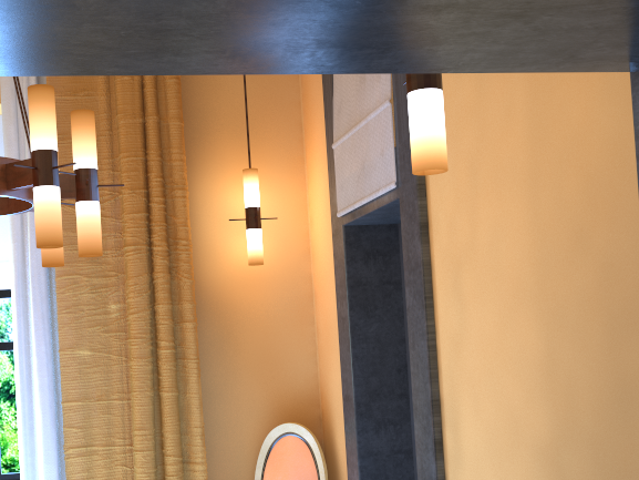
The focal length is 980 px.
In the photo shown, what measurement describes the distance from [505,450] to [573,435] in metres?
0.47

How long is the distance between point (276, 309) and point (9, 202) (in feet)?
7.25

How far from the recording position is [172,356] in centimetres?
525

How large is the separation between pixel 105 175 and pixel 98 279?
571 mm

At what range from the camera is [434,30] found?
5.78ft

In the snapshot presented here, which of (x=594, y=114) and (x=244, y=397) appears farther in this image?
(x=244, y=397)

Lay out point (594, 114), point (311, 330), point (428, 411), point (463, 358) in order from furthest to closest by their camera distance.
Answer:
point (311, 330), point (428, 411), point (463, 358), point (594, 114)

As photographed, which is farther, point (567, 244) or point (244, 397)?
point (244, 397)

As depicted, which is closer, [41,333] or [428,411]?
[428,411]

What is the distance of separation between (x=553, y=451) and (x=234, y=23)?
1865mm

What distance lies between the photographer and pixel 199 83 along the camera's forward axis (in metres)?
5.69

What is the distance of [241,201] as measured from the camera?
5669 mm

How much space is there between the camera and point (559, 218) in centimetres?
291

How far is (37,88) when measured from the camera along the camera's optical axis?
10.6 feet

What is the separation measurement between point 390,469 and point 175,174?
1965mm

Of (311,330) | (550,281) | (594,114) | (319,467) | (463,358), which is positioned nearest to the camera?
(594,114)

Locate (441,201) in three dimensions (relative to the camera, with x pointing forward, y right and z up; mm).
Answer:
(3791, 461, 144)

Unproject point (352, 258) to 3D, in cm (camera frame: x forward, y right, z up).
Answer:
(495, 16, -10)

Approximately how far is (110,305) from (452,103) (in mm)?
2436

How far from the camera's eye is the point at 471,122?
3504mm

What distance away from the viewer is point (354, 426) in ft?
16.0

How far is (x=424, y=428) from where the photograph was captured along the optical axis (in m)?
3.91

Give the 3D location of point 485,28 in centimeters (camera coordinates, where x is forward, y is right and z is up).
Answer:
(177, 29, 37)
